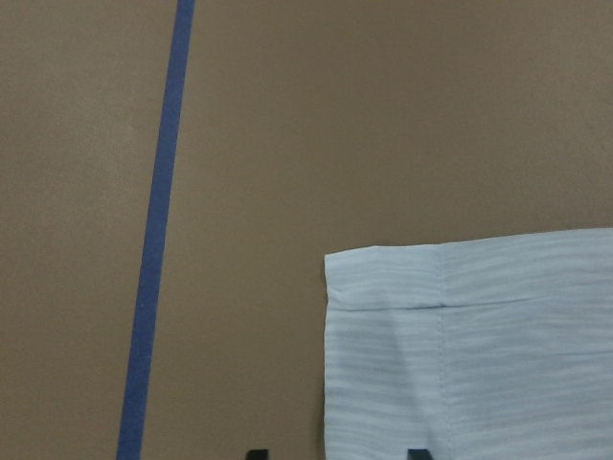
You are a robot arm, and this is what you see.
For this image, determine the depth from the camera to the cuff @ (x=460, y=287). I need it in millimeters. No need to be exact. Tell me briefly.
Depth: 187 millimeters.
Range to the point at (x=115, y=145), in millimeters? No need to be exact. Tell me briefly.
Close to 226 millimeters.
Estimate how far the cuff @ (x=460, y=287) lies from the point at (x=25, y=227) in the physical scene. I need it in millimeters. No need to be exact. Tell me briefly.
Best guess: 205 millimeters.
